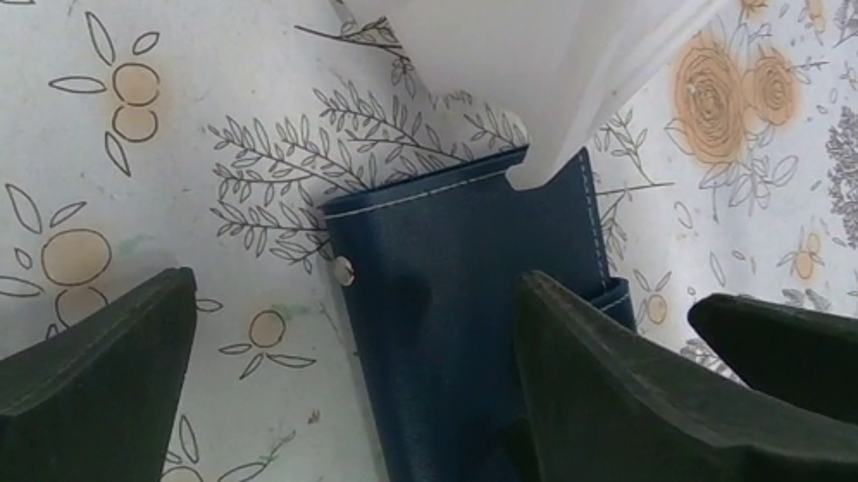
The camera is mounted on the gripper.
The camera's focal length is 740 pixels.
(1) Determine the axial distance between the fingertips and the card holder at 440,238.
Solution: 1.8 cm.
